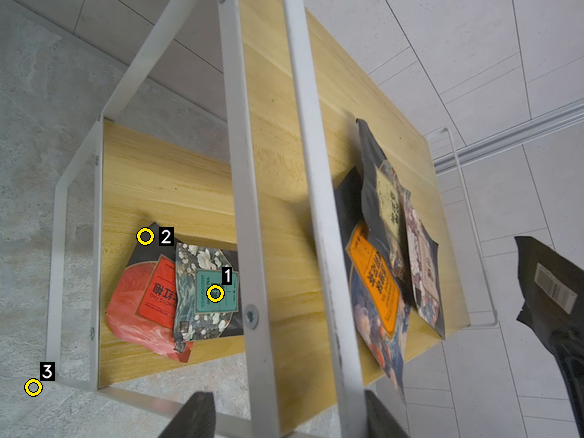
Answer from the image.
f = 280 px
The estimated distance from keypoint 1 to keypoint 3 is 21cm.
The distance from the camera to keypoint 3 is 27cm.
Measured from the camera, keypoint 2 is 23cm away.
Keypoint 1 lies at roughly 25cm from the camera.
